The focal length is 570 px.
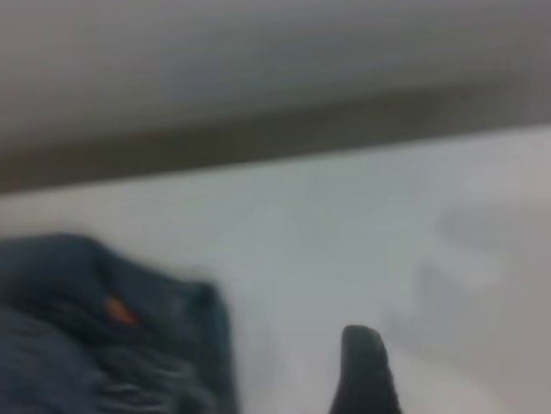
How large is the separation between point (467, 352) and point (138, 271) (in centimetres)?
24.7

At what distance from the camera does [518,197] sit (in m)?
0.414

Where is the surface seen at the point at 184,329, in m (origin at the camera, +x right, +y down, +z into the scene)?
(-0.067, 0.091, 0.421)

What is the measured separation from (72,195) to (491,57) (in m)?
0.351

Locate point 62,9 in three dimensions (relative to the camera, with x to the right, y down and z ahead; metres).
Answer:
(-0.142, -0.131, 0.384)

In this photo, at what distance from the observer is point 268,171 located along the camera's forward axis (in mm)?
441

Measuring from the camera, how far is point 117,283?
431 millimetres

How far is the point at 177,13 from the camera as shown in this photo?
0.392m

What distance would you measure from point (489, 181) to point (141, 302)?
0.890 ft

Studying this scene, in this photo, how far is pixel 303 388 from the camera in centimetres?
41.4

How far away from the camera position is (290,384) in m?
0.415

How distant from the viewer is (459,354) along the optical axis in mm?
403

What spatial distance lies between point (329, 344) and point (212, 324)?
0.286 feet

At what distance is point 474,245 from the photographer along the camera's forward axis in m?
0.413

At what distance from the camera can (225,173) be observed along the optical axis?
1.464 ft

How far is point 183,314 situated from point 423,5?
0.280 metres

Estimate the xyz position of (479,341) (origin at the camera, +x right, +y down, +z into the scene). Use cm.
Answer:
(14.3, 9.4, 40.3)

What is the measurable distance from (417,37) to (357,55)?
46 mm
